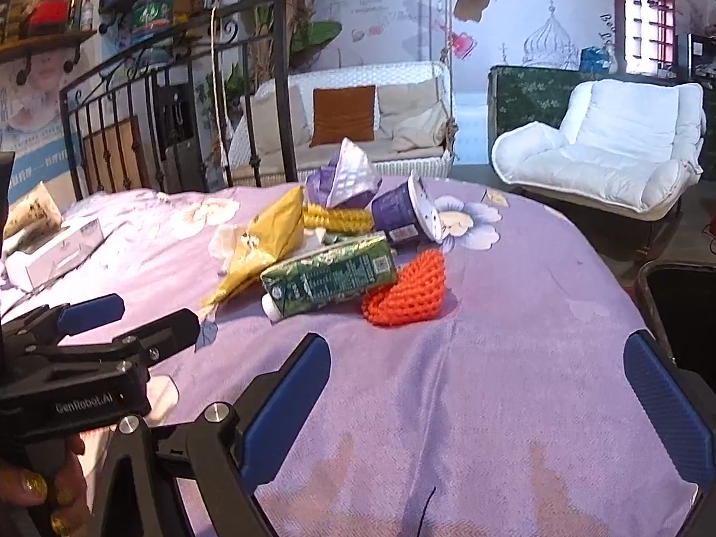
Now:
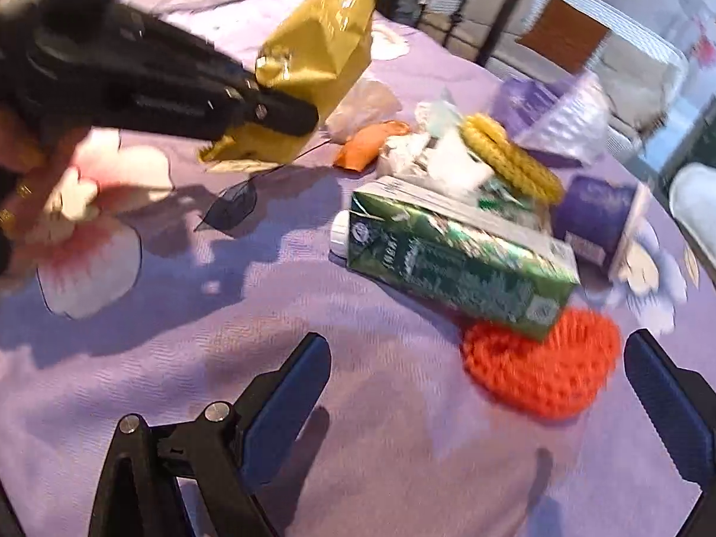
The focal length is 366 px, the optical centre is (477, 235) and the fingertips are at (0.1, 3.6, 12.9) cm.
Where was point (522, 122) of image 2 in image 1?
[325, 194]
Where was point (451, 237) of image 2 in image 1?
[316, 262]
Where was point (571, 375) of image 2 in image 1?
[420, 283]
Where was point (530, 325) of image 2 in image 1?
[382, 276]
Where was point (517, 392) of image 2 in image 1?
[400, 311]
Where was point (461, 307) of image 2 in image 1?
[346, 293]
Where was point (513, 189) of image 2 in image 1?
[347, 233]
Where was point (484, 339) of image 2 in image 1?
[370, 303]
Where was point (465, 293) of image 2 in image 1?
[341, 283]
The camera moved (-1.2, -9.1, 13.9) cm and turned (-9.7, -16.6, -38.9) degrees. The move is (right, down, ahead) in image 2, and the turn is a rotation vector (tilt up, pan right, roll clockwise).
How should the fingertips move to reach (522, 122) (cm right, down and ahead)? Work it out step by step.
Same point in image 1: (325, 194)
Lens distortion: too large to triangulate
Depth ≈ 26.9 cm
Right of the camera ≈ 3.4 cm
Down from the camera ≈ -8.6 cm
From the fingertips = (right, down, depth) - fingertips = (3.4, -8.6, 26.9) - (0.1, 3.6, 12.9) = (3.3, -12.2, 14.0) cm
If I closed now, would that point be between the fingertips? no
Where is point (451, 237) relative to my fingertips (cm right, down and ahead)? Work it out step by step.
Same point in image 1: (316, 262)
Lens distortion: too large to triangulate
Depth ≈ 17.7 cm
Right of the camera = (x - centre x) * depth / focal length = (451 - 477) * 17.7 / 366 = -1.3 cm
Down from the camera = (y - centre y) * depth / focal length = (237 - 235) * 17.7 / 366 = 0.1 cm
From the fingertips = (right, down, depth) - fingertips = (-1.3, 0.1, 17.7) - (0.1, 3.6, 12.9) = (-1.4, -3.5, 4.8) cm
If I closed now, would that point be between the fingertips? no
